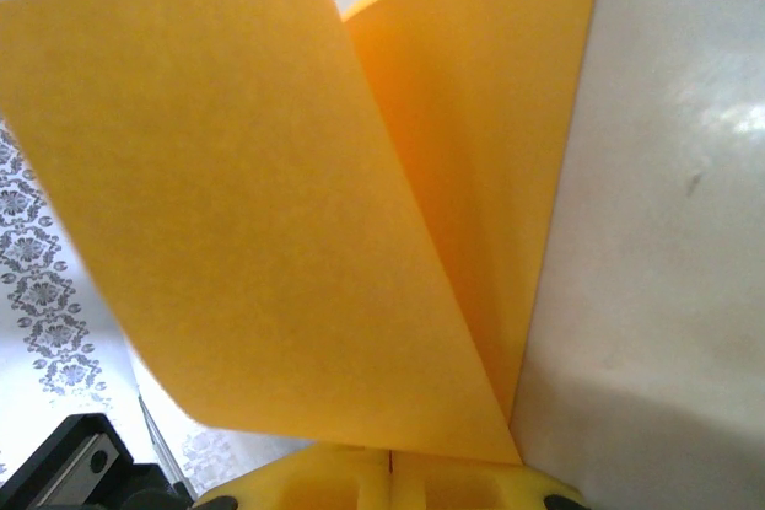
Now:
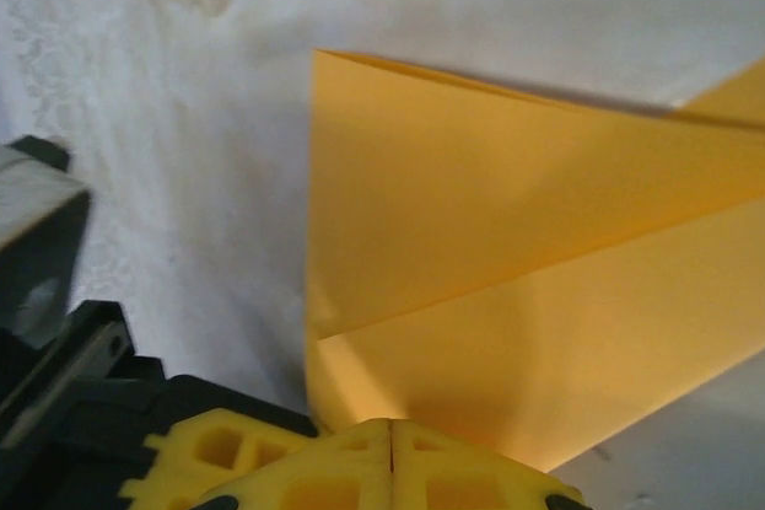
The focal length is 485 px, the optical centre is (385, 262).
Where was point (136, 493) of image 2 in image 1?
out of view
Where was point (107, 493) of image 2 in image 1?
out of view
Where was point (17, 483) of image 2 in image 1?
out of view
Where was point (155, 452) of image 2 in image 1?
out of view
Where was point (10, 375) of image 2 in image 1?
out of view
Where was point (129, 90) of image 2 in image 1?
hidden
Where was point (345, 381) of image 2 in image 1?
out of view
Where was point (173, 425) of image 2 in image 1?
out of view
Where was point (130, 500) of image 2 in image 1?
out of view
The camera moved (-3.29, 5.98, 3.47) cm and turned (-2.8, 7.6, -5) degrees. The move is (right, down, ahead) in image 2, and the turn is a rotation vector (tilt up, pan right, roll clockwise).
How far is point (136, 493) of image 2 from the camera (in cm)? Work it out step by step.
Match in image 1: out of view, so can't triangulate
Estimated depth ~ 9.5 cm
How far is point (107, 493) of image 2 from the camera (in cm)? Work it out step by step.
Match in image 1: out of view, so can't triangulate
Estimated depth ~ 9.6 cm
